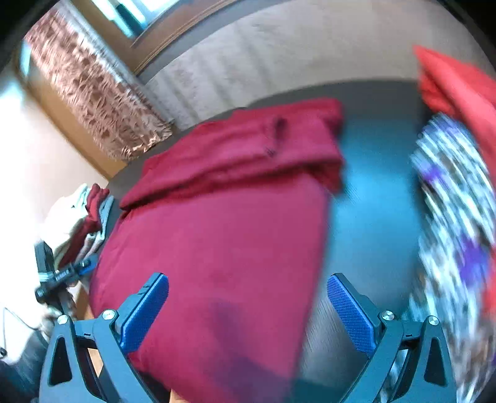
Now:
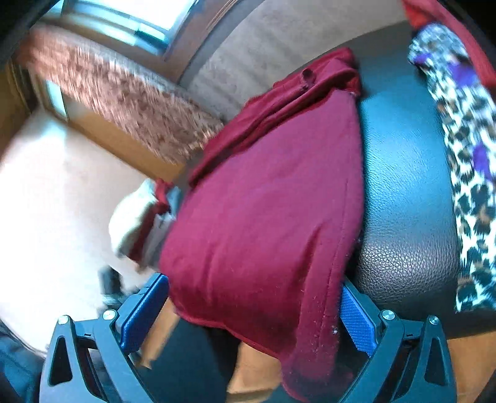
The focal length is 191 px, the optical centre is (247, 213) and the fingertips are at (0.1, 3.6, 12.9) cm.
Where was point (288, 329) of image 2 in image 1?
out of view
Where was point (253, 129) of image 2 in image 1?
[194, 181]
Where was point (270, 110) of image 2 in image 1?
[218, 166]
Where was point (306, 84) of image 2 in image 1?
[271, 146]
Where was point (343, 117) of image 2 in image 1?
[309, 225]
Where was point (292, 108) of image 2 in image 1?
[247, 176]
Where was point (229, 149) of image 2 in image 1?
[163, 194]
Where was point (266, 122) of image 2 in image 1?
[211, 180]
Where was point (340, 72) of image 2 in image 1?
[317, 155]
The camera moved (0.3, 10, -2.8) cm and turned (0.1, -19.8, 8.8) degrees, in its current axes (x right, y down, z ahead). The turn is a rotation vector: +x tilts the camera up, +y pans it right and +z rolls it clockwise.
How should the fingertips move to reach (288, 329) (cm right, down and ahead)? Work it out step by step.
Match in image 1: out of view, so can't triangulate
Depth by eye ≈ 11.8 cm
Right of the camera ≈ 3.0 cm
Down from the camera ≈ 8.4 cm
From the fingertips = (right, down, depth) − fingertips = (3.0, 8.4, 11.8) − (0.1, 3.6, 12.9) = (2.9, 4.8, -1.1) cm
If I closed now, would that point be between the fingertips? no
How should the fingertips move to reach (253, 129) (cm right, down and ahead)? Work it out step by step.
Match in image 1: (194, 181)
Lens distortion: too large to triangulate
Depth by eye ≈ 28.4 cm
Right of the camera ≈ 0.9 cm
Down from the camera ≈ -13.4 cm
From the fingertips = (right, down, depth) − fingertips = (0.9, -13.4, 28.4) − (0.1, 3.6, 12.9) = (0.8, -17.0, 15.5) cm
If I closed now, would that point be between the fingertips? no
